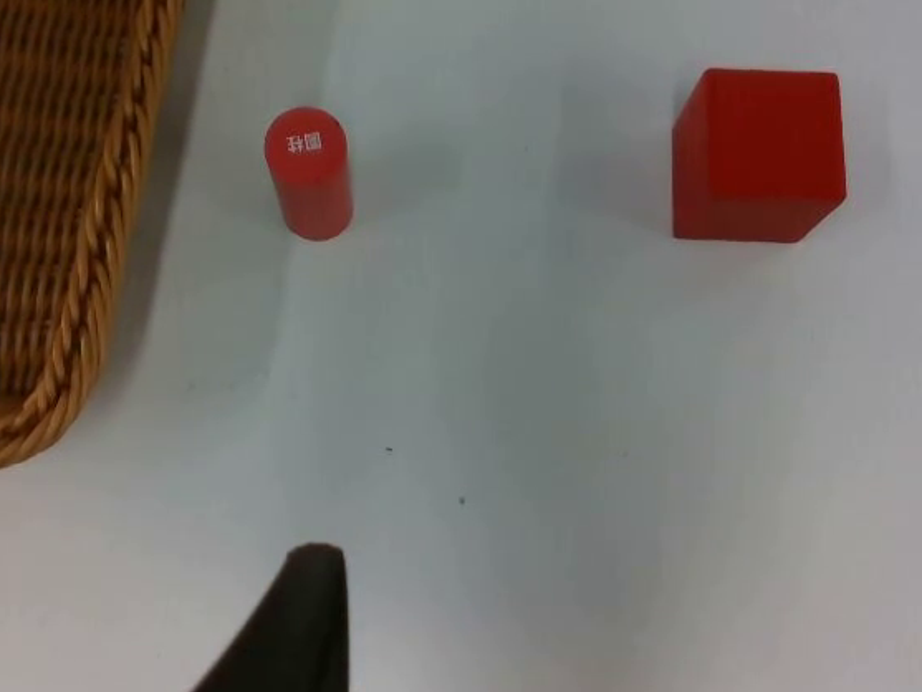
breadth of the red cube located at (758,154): 6.5 centimeters.
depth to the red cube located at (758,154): 36.4 centimeters.
